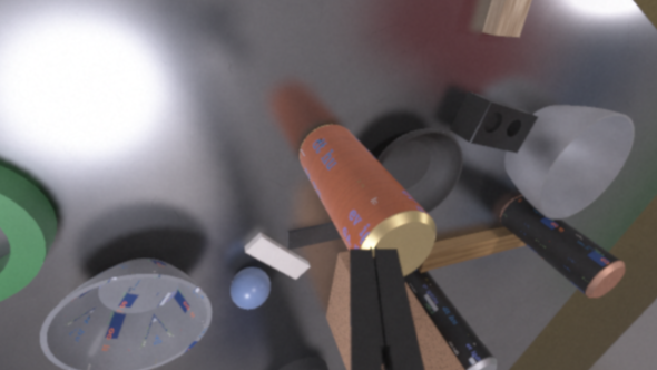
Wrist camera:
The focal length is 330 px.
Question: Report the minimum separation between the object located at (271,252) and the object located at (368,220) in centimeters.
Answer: around 7.7 centimeters

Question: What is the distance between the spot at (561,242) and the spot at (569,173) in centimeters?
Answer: around 9.9 centimeters

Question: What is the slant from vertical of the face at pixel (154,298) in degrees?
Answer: around 90°

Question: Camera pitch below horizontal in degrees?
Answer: around 51°

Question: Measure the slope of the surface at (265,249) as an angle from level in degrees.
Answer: around 1°

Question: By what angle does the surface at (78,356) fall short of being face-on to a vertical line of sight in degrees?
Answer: around 65°

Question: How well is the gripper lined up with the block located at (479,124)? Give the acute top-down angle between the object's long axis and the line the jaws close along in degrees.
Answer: around 21°

